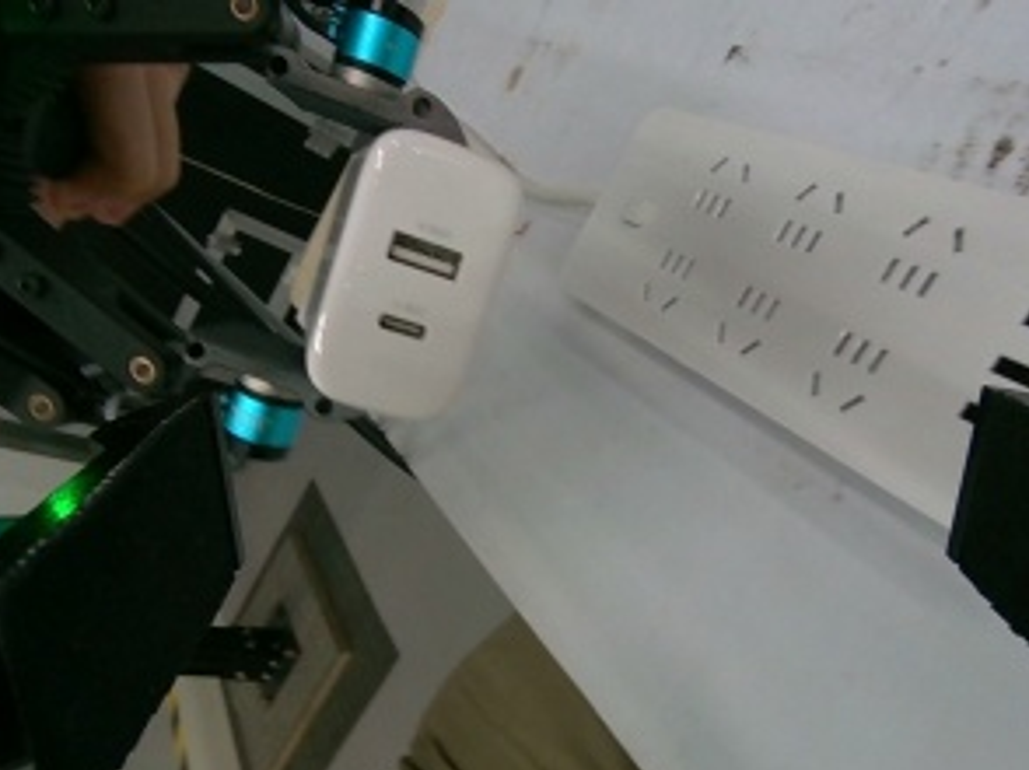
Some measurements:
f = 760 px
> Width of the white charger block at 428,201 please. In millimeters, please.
Something like 29 millimeters.
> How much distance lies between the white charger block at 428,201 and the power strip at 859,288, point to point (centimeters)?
Estimated: 16.0 centimeters.
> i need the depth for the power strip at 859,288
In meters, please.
It's 0.232 meters away.
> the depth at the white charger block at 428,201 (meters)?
Depth: 0.126 meters.
